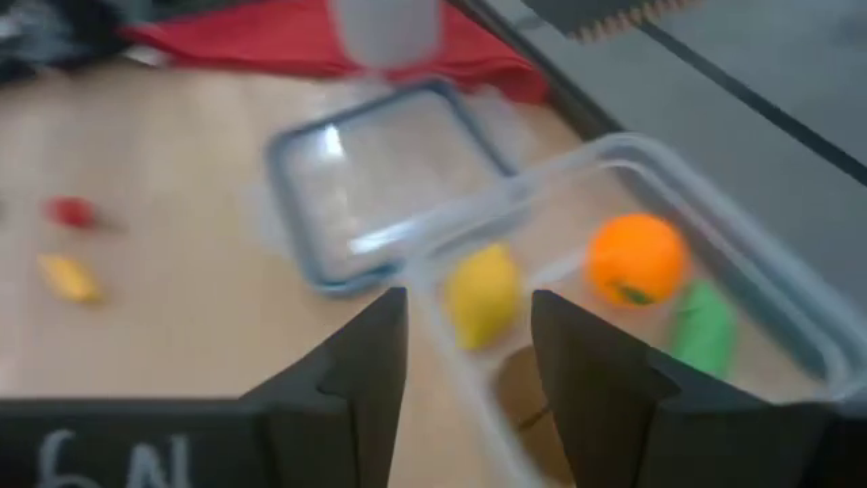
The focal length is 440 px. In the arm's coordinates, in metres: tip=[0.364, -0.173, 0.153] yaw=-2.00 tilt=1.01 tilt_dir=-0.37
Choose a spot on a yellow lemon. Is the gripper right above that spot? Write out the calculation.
Yellow lemon: pixel (484, 290)
Where the gripper would land: (479, 455)
Error right in the image ~ 0.008 m
Error up in the image ~ 0.075 m
Image right, in the arm's axes = (cos(yaw), sin(yaw)) = (cos(-2.00), sin(-2.00)) = (-0.416, -0.909)
Image up, in the arm's axes = (-sin(yaw), cos(yaw)) = (0.909, -0.416)
Move = error right * image right + error up * image up = 0.008 * (-0.416, -0.909) + 0.075 * (0.909, -0.416) = (0.065, -0.038) m
Goal = tip + move = (0.364, -0.173) + (0.065, -0.038) = (0.429, -0.211) m
Length of the move = sqrt(0.065**2 + (-0.038)**2) = 0.075 m
Lined up (within 0.02 m)? 0.075 >= 0.02, so no
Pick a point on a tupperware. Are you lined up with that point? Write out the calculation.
Tupperware: pixel (757, 235)
Where the gripper would land: (479, 455)
Error right in the image ~ 0.144 m
Error up in the image ~ 0.084 m
Image right, in the arm's axes = (cos(yaw), sin(yaw)) = (cos(-2.00), sin(-2.00)) = (-0.416, -0.909)
Image up, in the arm's axes = (-sin(yaw), cos(yaw)) = (0.909, -0.416)
Move = error right * image right + error up * image up = 0.144 * (-0.416, -0.909) + 0.084 * (0.909, -0.416) = (0.016, -0.166) m
Goal = tip + move = (0.364, -0.173) + (0.016, -0.166) = (0.380, -0.339) m
Length of the move = sqrt(0.016**2 + (-0.166)**2) = 0.167 m
Lined up (within 0.02 m)? 0.167 >= 0.02, so no
